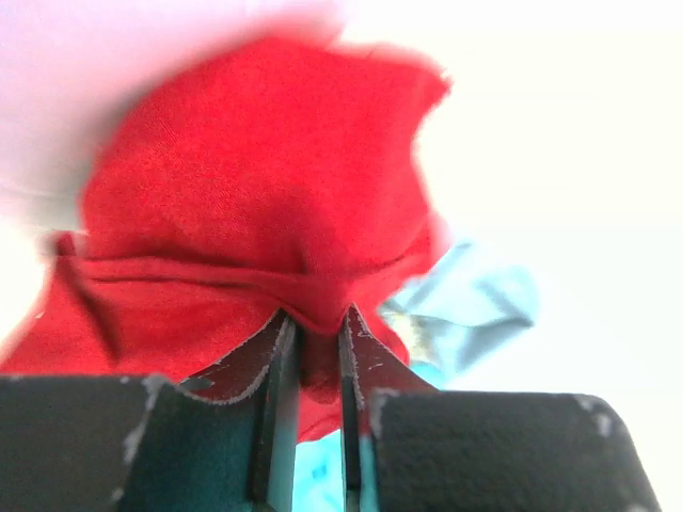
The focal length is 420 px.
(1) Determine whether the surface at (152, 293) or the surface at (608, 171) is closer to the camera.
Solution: the surface at (152, 293)
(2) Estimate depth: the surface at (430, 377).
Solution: 304 mm
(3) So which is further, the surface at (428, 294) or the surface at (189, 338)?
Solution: the surface at (428, 294)
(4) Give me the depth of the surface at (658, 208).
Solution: 252 mm
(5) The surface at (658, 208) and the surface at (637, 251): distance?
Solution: 40 mm
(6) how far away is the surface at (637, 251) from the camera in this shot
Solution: 282 mm
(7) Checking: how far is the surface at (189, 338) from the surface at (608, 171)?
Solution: 265 mm
